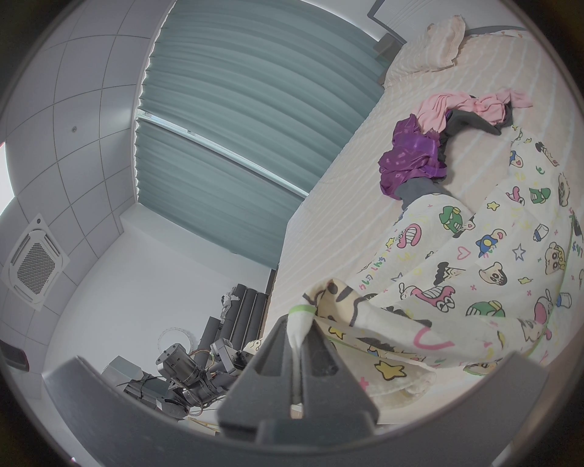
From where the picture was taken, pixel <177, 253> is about 2.2 m away.
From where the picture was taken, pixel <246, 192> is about 1.9 m away.
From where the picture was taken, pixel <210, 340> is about 1.6 m away.
